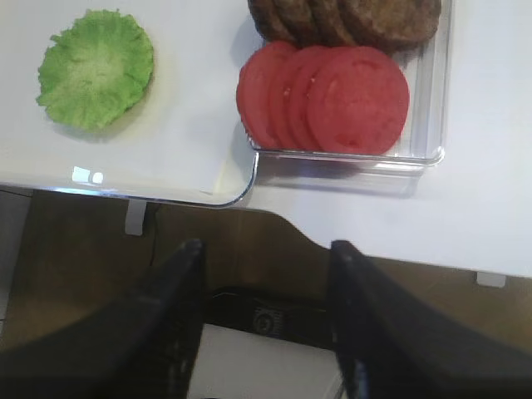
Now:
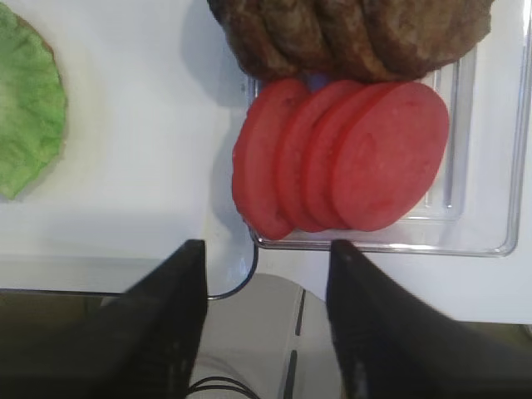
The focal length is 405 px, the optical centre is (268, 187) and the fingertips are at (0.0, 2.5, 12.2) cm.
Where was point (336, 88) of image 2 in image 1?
[318, 49]
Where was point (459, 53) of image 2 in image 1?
[411, 38]
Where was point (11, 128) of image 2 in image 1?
[115, 85]
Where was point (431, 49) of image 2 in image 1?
[385, 27]
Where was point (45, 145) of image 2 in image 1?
[132, 96]
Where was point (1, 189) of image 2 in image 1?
[97, 124]
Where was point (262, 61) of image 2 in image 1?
[269, 23]
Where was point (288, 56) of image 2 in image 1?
[288, 27]
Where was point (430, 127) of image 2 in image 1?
[390, 88]
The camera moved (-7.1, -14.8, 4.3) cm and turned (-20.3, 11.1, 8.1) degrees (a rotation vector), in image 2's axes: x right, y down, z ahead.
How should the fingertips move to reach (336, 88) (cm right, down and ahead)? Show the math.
Same point in image 1: (318, 49)
Lens distortion: small
With the camera's turn undone = (318, 49) rotated by (20.3, -11.1, -8.1) degrees = (205, -143)
Parallax in y = -143 − 88 = -231 px
Pixels from centre = -143 − 187 = -330 px
Depth = (focal length × move down − pixels from centre × move ahead) / parallax = (405 × (-14.8) − (-330) × 4.3) / (-231) = (-5994 − (-1419)) / (-231) = -4575 / (-231) = 19.8 cm
Right of the camera = (x − centre x) × depth / focal length = (336 − 268) × 19.8 / 405 = 3.3 cm
Down from the camera = (y − centre y) × depth / focal length = (88 − 187) × 19.8 / 405 = -4.8 cm
From the fingertips = (right, down, depth) − fingertips = (3.3, -4.8, 19.8) − (0.0, 2.5, 12.2) = (3.3, -7.3, 7.6) cm
Between the fingers? no
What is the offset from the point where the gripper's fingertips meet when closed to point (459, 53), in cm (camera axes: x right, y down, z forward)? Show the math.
Same point in image 1: (411, 38)
Lens distortion: small
With the camera's turn undone = (411, 38) rotated by (20.3, -11.1, -8.1) degrees = (312, -163)
Parallax in y = -163 − 53 = -216 px
Pixels from centre = -163 − 187 = -350 px
Depth = (focal length × move down − pixels from centre × move ahead) / parallax = (405 × (-14.8) − (-350) × 4.3) / (-216) = (-5994 − (-1505)) / (-216) = -4489 / (-216) = 20.8 cm
Right of the camera = (x − centre x) × depth / focal length = (459 − 268) × 20.8 / 405 = 9.8 cm
Down from the camera = (y − centre y) × depth / focal length = (53 − 187) × 20.8 / 405 = -6.9 cm
From the fingertips = (right, down, depth) − fingertips = (9.8, -6.9, 20.8) − (0.0, 2.5, 12.2) = (9.8, -9.4, 8.6) cm
Between the fingers? no
